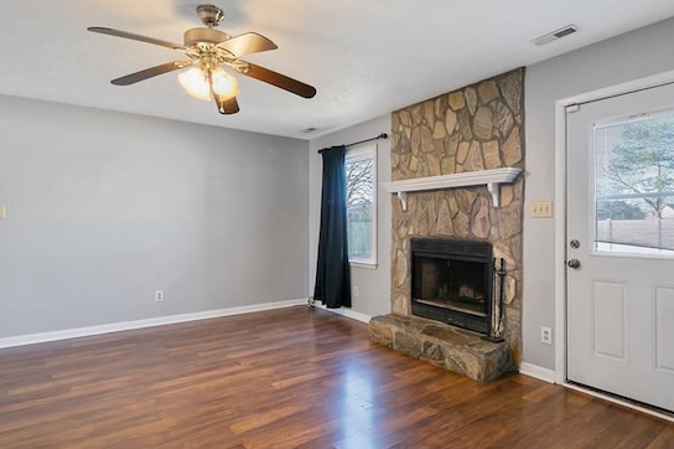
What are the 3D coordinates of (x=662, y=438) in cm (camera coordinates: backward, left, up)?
(-208, -184, -121)

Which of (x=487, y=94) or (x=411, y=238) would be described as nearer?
(x=487, y=94)

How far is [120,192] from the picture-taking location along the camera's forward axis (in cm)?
456

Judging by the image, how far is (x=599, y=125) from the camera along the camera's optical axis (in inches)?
106

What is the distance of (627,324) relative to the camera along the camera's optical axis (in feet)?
8.24

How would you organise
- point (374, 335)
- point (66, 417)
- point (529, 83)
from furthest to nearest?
point (374, 335) > point (529, 83) > point (66, 417)

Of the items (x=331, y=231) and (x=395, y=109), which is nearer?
(x=395, y=109)

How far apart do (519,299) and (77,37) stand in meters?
3.79

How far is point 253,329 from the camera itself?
451cm

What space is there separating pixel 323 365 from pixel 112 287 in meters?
2.74

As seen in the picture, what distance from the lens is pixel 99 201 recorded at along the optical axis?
14.6 ft

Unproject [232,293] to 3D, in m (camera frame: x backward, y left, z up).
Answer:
(-5.29, 1.40, -0.93)

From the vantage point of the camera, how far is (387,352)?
3642 mm

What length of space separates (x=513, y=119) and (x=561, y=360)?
1.94 m

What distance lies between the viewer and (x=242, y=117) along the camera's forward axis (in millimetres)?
4746

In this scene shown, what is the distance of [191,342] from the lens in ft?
13.2

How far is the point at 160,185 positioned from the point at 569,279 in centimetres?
442

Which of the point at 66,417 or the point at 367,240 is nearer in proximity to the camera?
the point at 66,417

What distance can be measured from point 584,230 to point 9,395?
4.29 m

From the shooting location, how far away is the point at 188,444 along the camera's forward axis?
214 cm

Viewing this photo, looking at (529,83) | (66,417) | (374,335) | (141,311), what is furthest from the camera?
(141,311)

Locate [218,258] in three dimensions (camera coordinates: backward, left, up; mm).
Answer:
(-5199, 1551, -457)

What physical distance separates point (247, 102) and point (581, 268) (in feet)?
11.3
